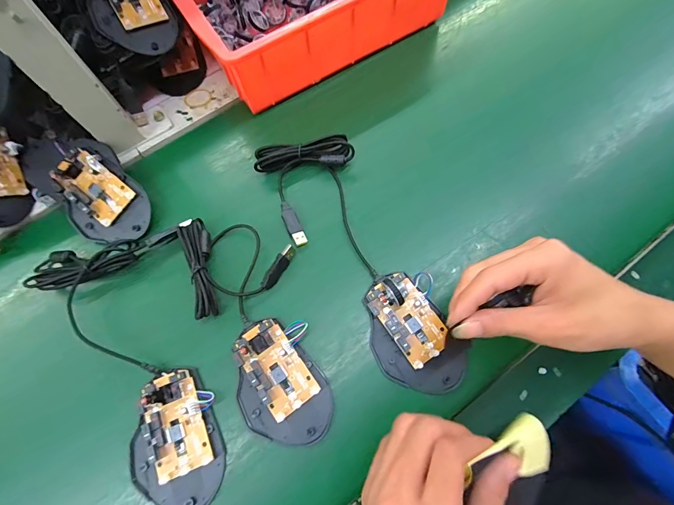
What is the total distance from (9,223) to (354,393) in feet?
1.24

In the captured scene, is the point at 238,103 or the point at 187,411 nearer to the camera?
the point at 187,411

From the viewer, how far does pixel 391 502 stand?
198 mm

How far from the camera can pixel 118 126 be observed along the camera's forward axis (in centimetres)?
35.6

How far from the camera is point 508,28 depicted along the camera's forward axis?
454 millimetres

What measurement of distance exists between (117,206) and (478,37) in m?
0.47

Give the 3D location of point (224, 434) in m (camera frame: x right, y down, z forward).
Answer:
(-0.094, 0.153, 0.295)

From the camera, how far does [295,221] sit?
1.152ft

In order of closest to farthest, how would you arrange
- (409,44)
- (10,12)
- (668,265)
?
(10,12) → (668,265) → (409,44)

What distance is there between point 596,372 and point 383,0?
415mm

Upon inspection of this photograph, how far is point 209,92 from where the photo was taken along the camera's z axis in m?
0.42

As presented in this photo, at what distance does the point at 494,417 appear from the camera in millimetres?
298

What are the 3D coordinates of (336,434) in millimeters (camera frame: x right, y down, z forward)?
(0, 152, 293)

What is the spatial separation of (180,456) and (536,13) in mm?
639

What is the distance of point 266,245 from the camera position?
362 mm

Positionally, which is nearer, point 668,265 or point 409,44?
point 668,265

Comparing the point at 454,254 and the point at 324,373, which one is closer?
the point at 324,373

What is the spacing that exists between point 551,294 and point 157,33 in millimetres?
434

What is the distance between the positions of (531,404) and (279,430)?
0.703ft

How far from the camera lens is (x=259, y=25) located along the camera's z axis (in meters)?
0.43

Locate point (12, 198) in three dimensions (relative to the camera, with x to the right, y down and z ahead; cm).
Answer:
(-32.5, -5.4, 35.0)

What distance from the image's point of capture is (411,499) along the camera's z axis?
19.4cm

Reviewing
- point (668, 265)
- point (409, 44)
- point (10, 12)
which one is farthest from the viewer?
point (409, 44)
